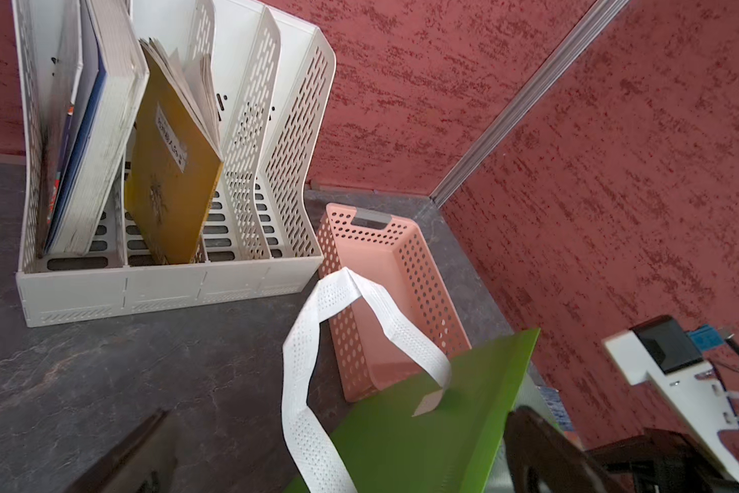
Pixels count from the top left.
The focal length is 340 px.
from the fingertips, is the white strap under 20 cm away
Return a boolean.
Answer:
True
